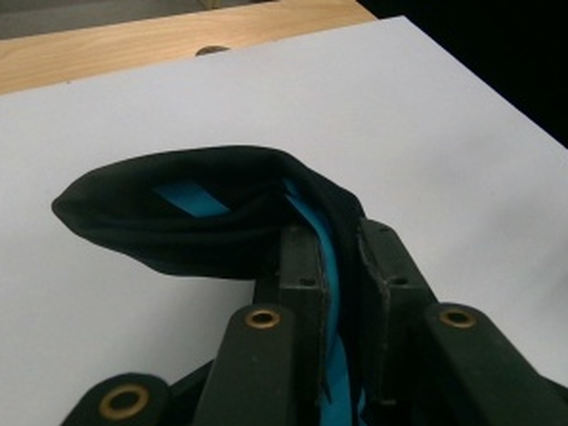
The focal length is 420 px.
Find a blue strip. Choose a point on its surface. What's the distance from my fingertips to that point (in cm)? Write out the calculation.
Where the fingertips would meet: at (326, 256), depth: about 11.4 cm
Blue strip: at (184, 195), depth: about 12.0 cm
Ahead = object depth - fingertip depth = 12.0 - 11.4 = 0.6 cm
Right of the fingertips: about -4.0 cm
Down from the fingertips: about -1.7 cm
Straight-line distance = sqrt(ahead^2 + right^2 + down^2) = sqrt(0.6^2 + (-4.0)^2 + (-1.7)^2) = 4.4 cm
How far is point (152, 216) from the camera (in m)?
0.121
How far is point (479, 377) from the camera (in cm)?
5.5
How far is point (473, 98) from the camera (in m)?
0.439
